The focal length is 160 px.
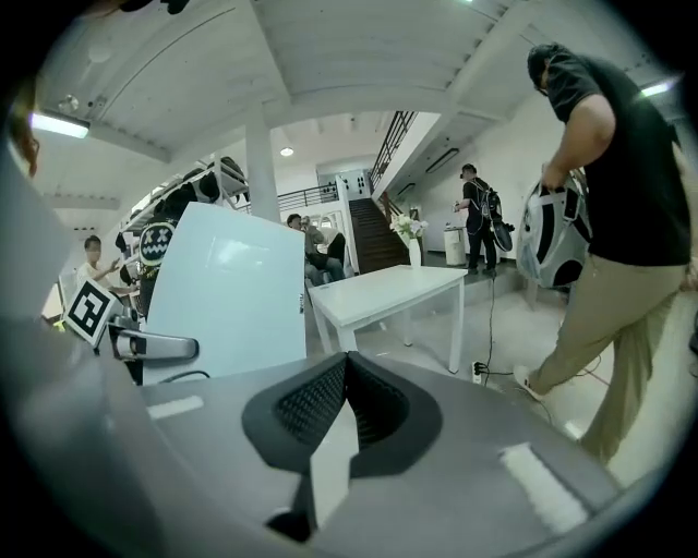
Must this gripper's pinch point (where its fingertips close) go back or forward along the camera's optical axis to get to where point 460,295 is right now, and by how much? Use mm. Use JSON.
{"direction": "forward", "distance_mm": 766}

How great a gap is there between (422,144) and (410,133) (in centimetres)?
37.0

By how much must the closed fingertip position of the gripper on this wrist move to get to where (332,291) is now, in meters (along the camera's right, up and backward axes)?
(-0.090, -0.042, -0.818)

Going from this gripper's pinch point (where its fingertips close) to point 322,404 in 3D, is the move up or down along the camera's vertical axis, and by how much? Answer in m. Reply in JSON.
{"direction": "down", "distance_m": 0.020}

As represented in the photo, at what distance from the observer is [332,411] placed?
8.5cm

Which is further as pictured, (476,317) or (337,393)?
(476,317)

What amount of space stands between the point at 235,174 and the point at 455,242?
3.603m

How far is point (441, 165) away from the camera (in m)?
3.205

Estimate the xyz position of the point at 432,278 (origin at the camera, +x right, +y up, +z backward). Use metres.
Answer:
(0.451, -0.020, -0.838)

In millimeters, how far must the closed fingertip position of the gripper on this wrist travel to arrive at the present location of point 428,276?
908

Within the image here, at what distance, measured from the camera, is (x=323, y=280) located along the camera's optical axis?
6.420 ft

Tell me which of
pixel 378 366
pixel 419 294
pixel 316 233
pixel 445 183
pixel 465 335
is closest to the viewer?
pixel 378 366

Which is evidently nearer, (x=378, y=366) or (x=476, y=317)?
(x=378, y=366)

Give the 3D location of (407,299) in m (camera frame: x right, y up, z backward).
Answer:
(0.244, -0.103, -0.667)

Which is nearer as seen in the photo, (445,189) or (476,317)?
(476,317)

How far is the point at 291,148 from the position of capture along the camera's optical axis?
18.282 feet

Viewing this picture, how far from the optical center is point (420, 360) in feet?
4.042

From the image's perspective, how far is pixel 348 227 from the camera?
360.4 cm

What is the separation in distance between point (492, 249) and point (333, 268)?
2.793 metres

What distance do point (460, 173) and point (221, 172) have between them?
4251mm

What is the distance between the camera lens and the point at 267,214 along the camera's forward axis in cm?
154.1

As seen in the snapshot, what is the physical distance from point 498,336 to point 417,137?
130.39 inches

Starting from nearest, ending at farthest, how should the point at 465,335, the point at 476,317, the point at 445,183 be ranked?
1. the point at 465,335
2. the point at 476,317
3. the point at 445,183

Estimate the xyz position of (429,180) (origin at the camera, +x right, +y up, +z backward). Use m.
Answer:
(2.278, 2.698, -4.064)

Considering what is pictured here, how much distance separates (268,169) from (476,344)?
8.842 ft

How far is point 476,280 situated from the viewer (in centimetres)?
195.8

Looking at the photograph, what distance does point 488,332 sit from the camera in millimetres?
1276
